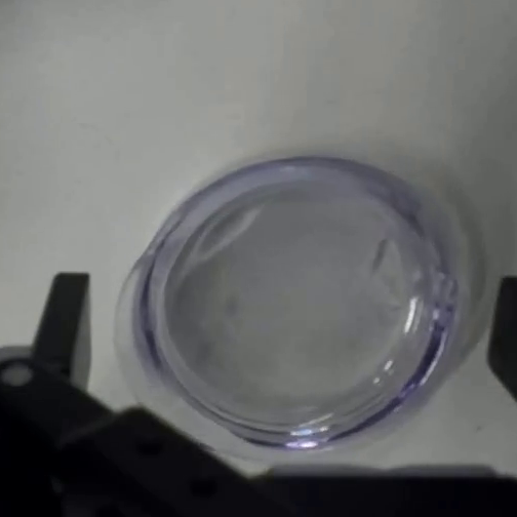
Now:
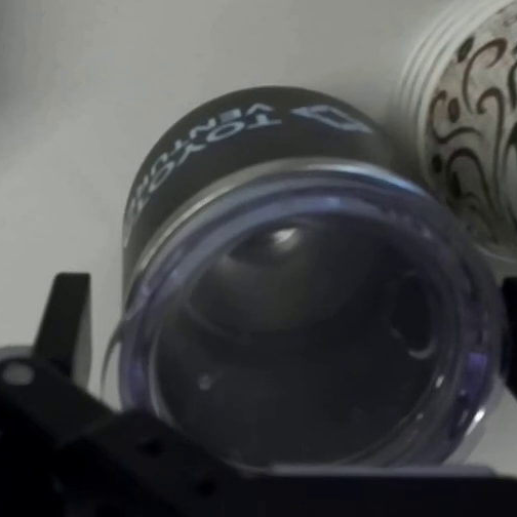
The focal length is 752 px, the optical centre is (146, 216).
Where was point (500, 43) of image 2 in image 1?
out of view
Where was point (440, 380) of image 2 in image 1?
moved
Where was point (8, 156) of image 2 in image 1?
out of view
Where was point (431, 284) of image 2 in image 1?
moved
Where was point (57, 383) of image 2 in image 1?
on the gripper
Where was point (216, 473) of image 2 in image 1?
on the gripper
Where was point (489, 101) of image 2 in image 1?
out of view
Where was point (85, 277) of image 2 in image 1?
on the gripper
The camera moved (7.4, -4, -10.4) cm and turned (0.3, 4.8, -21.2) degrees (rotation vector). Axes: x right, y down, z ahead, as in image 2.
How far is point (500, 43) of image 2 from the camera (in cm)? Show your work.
In image 1: out of view, so can't triangulate
Depth by eye ≈ 20.2 cm
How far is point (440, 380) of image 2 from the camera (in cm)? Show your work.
In image 1: it moved, so can't triangulate
Depth by eye ≈ 15.9 cm
